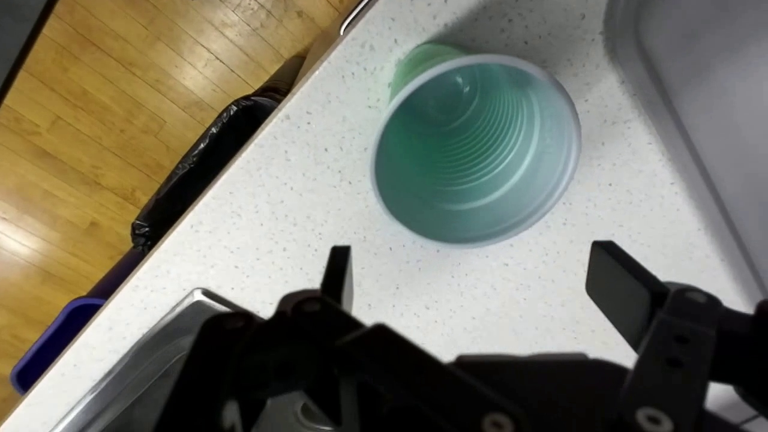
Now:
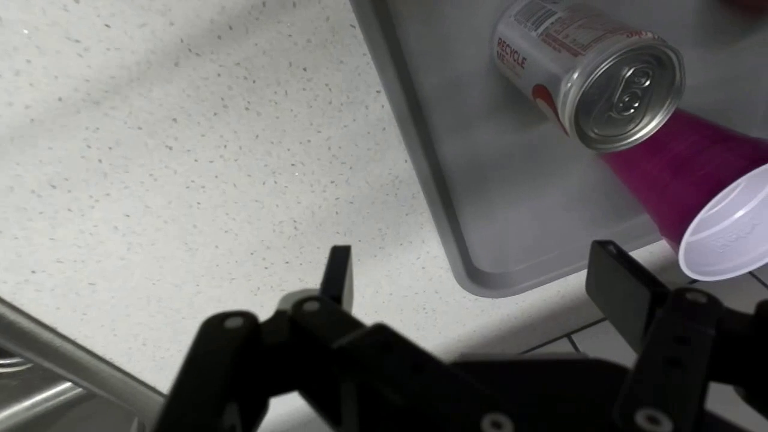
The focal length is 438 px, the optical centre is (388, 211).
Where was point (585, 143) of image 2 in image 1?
out of view
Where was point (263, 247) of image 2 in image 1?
[573, 322]
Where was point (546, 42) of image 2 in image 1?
out of view
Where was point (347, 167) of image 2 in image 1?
[645, 246]
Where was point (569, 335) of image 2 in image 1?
out of view
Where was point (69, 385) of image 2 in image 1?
out of view
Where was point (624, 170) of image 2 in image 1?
out of view
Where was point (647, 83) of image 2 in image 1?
out of view
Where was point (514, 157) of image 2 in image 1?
out of view
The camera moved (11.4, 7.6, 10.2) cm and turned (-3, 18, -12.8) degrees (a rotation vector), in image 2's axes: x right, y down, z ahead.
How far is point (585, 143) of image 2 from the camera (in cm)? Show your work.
Match in image 1: out of view, so can't triangulate
Depth by eye ≈ 21.5 cm
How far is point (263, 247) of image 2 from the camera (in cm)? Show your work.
Match in image 1: (573, 322)
Lens distortion: small
Corrected for the turn = (573, 322) rotated by (3, -18, 12.8) degrees = (402, 312)
Parallax in x = 402 − 263 = 139 px
Pixels from centre = 402 − 388 = 14 px
Depth = (focal length × move right − pixels from centre × move ahead) ÷ parallax = (438 × 11.4 − 14 × 10.2) ÷ 139 = (4993.2 − 142.8) ÷ 139 = 4850.4 ÷ 139 = 34.9 cm
